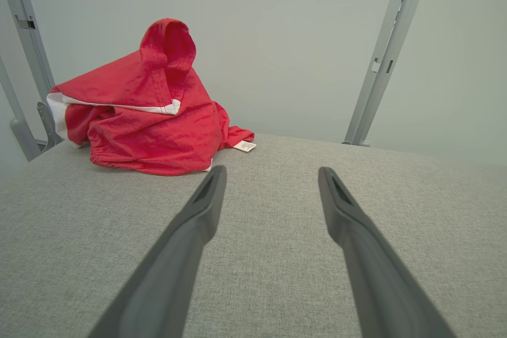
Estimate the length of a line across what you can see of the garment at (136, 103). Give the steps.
Physical size ≈ 18.0 cm
Edge pixels: (110, 62), (182, 174)
Apparent size = √((182 − 110)² + (174 − 62)²) = 133 px
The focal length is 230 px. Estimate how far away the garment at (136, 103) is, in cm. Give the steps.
Distance from the camera = focal length × physical size ÷ apparent size = 230 × 18.0 ÷ 133 = 31.1 cm
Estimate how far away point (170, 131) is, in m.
0.305
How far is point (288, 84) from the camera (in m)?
0.684
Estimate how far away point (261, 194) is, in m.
0.294
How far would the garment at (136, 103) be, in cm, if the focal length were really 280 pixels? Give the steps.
Distance from the camera = focal length × physical size ÷ apparent size = 280 × 18.0 ÷ 133 = 37.9 cm
